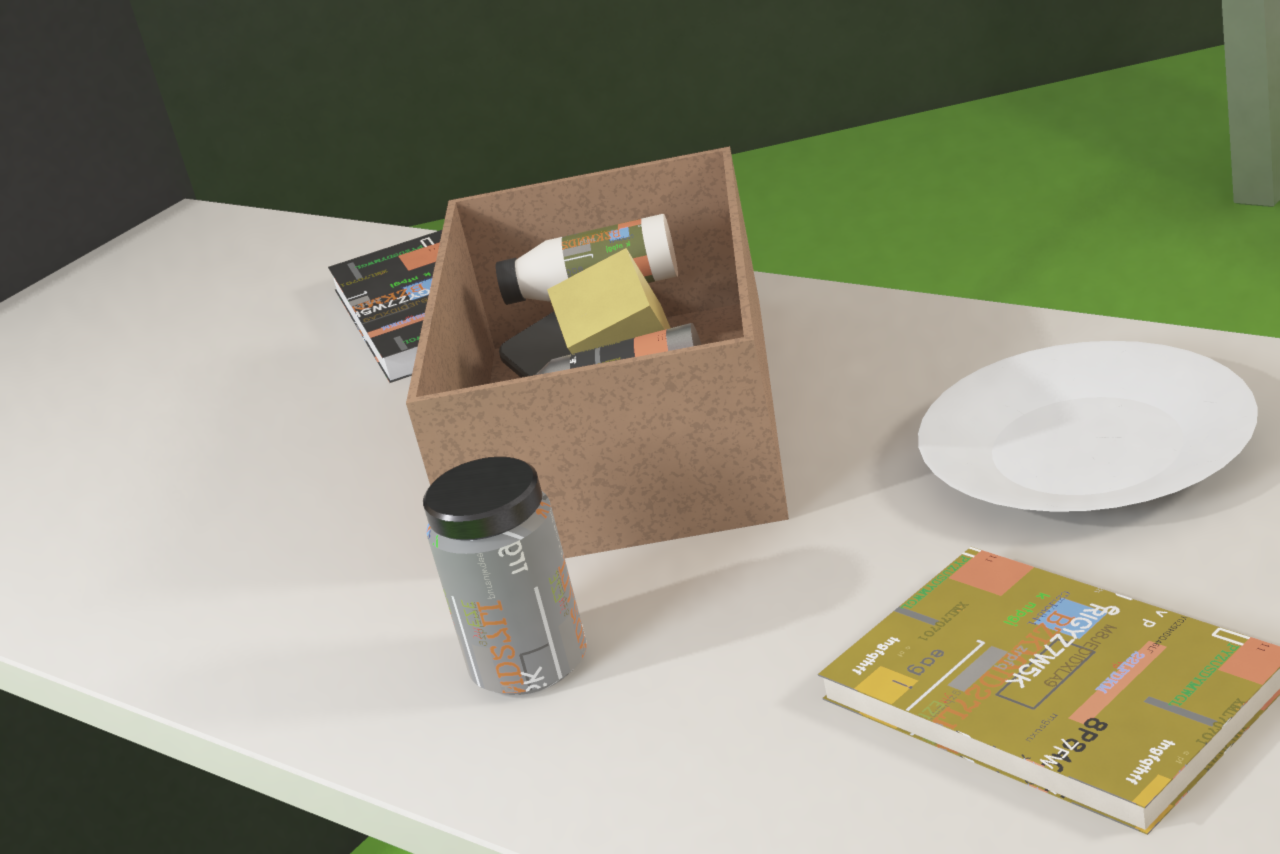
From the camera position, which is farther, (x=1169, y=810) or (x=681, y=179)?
(x=681, y=179)

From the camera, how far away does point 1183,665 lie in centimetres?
93.1

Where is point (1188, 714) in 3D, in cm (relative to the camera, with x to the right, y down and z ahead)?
(25.3, 13.2, 90.0)

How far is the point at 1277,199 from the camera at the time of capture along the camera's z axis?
3095 millimetres

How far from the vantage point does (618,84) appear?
3.67 m

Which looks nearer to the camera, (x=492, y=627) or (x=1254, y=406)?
(x=492, y=627)

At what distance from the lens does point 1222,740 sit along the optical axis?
0.90m

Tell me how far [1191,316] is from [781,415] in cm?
174.4

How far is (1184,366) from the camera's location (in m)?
1.17

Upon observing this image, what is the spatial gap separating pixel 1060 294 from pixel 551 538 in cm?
209.7

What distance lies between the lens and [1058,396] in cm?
119.3

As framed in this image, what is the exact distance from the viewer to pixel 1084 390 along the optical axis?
1192 millimetres

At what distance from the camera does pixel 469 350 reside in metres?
1.31

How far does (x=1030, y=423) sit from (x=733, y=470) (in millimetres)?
189

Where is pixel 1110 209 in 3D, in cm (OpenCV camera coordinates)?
(77.2, -35.7, 320.6)

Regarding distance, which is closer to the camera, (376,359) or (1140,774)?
(1140,774)

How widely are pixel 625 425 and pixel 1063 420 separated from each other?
26.8cm
